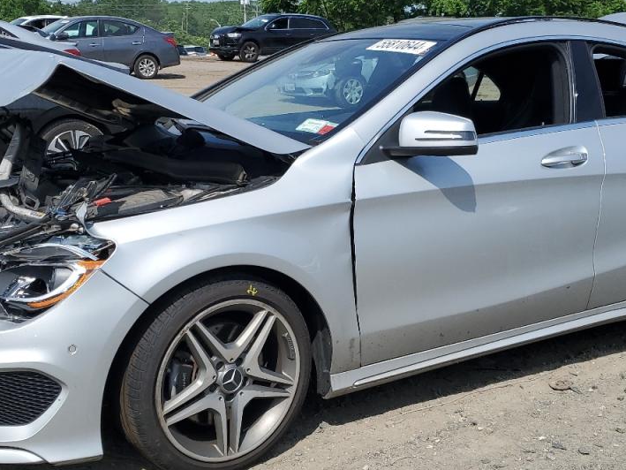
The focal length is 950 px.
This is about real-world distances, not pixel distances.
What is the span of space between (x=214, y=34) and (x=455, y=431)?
31.3 metres

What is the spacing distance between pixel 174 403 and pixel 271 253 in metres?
0.65

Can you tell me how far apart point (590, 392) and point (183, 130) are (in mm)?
2273

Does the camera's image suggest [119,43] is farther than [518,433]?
Yes

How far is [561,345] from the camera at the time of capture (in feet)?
16.8

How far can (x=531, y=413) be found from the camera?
14.0 feet

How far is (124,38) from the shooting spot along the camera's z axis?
24.9m

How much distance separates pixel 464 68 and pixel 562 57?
58 centimetres

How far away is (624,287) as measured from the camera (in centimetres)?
461

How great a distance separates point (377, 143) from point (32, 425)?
5.56 ft

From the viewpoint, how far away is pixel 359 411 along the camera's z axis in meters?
4.31

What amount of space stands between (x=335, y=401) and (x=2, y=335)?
5.65 feet

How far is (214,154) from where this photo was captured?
394 cm

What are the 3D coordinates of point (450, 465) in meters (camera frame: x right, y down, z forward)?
(0.55, 0.92, 3.77)

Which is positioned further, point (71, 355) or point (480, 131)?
point (480, 131)

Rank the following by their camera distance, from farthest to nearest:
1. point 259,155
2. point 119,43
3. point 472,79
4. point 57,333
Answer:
point 119,43, point 472,79, point 259,155, point 57,333

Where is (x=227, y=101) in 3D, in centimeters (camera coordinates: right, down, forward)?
(-43, -67, 477)

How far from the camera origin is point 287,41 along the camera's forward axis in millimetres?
32287

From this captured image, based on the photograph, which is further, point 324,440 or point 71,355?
point 324,440

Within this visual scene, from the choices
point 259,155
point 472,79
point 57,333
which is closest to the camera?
point 57,333

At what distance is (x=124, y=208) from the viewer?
3503 millimetres

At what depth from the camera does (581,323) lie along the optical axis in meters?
4.51

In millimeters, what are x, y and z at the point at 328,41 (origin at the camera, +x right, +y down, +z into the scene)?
(86, -1030, 5051)
